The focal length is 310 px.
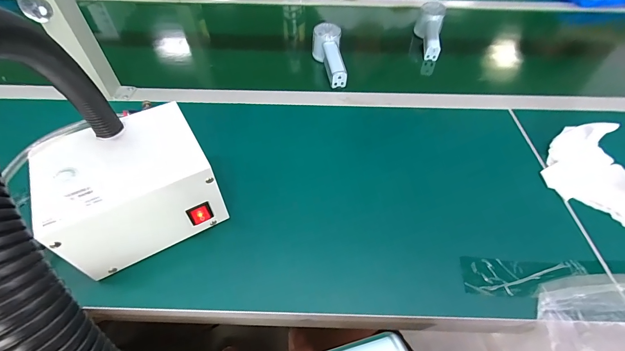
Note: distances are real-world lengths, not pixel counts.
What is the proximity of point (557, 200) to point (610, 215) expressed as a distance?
0.063 m

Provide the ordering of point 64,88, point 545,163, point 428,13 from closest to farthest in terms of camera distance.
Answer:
1. point 64,88
2. point 545,163
3. point 428,13

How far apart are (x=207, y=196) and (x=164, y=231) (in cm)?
6.5

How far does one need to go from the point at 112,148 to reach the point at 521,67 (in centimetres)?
201.3

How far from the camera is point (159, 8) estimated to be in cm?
116.8

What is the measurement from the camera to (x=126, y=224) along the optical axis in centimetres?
31.1

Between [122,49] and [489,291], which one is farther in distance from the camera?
[122,49]

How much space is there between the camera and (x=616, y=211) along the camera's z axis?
1.314ft

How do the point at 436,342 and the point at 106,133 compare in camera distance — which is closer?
the point at 106,133

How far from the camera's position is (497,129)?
19.58 inches

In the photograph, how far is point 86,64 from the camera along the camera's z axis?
0.486 m

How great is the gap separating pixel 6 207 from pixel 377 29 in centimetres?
146.6

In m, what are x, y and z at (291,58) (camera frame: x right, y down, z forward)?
(-0.070, -0.390, 1.024)

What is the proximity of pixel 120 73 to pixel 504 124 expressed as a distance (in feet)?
3.241

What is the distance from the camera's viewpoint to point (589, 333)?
32.1 cm

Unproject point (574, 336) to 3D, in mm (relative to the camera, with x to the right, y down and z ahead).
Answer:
(266, 163, 312)

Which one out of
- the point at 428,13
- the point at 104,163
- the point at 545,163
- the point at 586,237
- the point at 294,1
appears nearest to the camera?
the point at 104,163

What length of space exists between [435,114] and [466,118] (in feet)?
0.161

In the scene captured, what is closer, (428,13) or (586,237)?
(586,237)

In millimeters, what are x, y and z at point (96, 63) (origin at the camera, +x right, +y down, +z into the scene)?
(-353, -183, 503)

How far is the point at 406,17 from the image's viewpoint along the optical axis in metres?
1.253

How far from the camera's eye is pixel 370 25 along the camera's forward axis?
1359mm

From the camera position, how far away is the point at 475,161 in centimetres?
46.6
